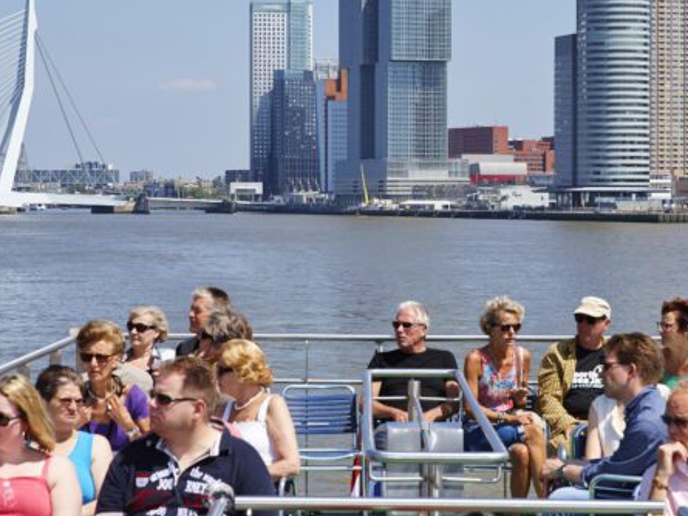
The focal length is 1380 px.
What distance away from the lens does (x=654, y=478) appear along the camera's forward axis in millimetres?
4624

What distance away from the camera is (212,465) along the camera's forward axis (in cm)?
457

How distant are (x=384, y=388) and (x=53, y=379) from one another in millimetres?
2871

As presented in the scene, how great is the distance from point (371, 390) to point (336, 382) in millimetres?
1266

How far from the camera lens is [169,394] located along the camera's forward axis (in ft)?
14.8

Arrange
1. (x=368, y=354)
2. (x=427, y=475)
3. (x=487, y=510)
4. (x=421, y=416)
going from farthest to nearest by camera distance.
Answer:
(x=368, y=354), (x=421, y=416), (x=427, y=475), (x=487, y=510)

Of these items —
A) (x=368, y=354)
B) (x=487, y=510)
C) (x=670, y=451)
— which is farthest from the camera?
(x=368, y=354)

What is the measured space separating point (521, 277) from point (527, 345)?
28.3 metres

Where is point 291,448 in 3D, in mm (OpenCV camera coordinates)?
(-216, 784, 5715)

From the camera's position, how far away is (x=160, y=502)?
454cm

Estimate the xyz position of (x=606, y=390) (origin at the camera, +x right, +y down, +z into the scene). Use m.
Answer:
(1.11, 0.56, 5.82)

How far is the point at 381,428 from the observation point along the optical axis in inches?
232

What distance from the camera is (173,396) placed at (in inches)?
177

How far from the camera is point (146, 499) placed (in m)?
4.54

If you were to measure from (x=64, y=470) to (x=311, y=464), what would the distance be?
325 cm

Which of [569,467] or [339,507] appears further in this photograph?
[569,467]

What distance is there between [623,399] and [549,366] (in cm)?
139

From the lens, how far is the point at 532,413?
7.26 metres

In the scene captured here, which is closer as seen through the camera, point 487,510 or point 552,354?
point 487,510

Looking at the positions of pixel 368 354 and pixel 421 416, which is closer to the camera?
pixel 421 416

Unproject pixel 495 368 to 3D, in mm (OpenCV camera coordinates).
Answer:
(827, 603, 7549)

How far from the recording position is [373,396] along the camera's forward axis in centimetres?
752

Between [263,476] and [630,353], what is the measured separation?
1826mm
